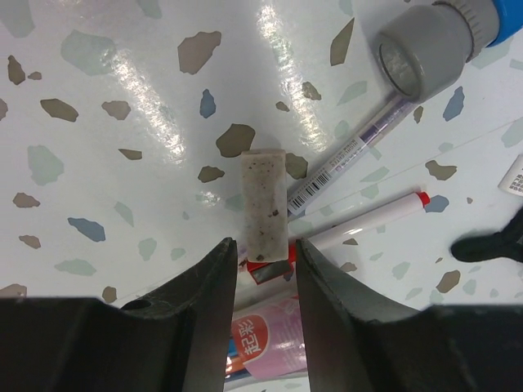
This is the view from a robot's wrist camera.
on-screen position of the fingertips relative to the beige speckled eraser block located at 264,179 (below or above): below
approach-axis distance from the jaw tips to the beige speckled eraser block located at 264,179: 1.7 cm
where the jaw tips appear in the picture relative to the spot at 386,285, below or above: above
